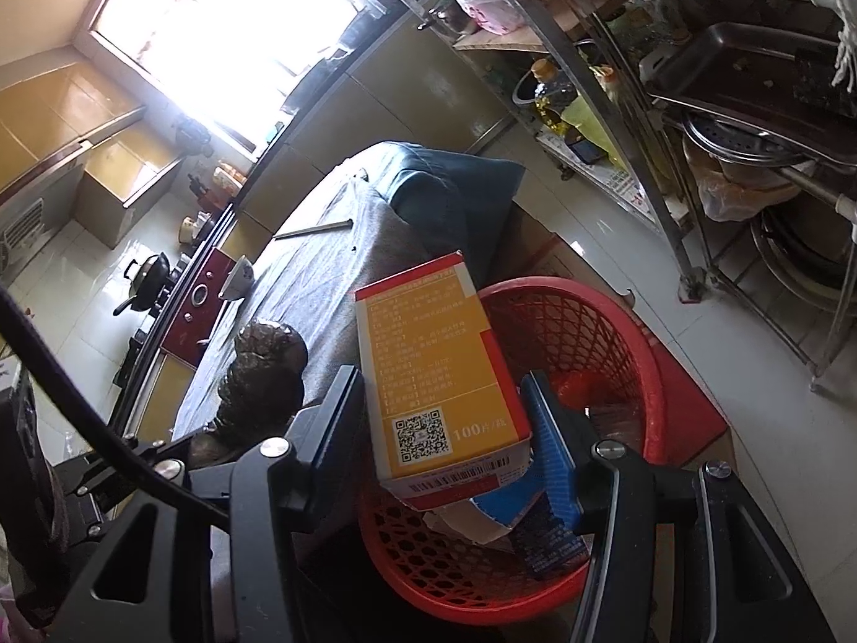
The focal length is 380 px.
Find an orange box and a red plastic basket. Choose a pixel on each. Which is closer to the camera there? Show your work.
Orange box: at (450, 432), depth: about 10.0 cm
Red plastic basket: at (556, 325), depth: about 28.2 cm
Depths: 10.0 < 28.2
Closer: orange box
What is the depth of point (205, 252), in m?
1.360
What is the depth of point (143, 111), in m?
1.724
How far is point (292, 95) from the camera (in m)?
1.543
